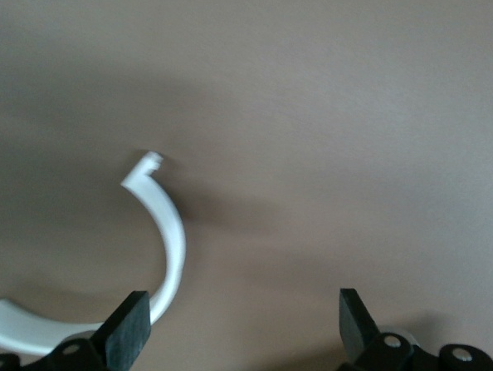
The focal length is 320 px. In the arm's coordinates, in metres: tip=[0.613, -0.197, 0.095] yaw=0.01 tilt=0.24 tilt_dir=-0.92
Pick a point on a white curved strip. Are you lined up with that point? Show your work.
White curved strip: pixel (25, 333)
Going straight down, the gripper lands at: (234, 217)
Gap right in the picture: about -0.166 m
Gap up in the picture: about -0.075 m
Picture right, in the arm's axes = (cos(yaw), sin(yaw)) = (cos(0.01), sin(0.01)) = (1.000, 0.010)
Picture up, in the arm's axes = (-sin(yaw), cos(yaw)) = (-0.010, 1.000)
Move = gap right * picture right + gap up * picture up = -0.166 * (1.000, 0.010) + (-0.075) * (-0.010, 1.000) = (-0.165, -0.077) m
Goal = tip + move = (0.613, -0.197) + (-0.165, -0.077) = (0.448, -0.274) m
Length of the move = sqrt((-0.165)^2 + (-0.077)^2) = 0.182 m
Lined up (within 0.02 m)? 0.182 >= 0.02, so no
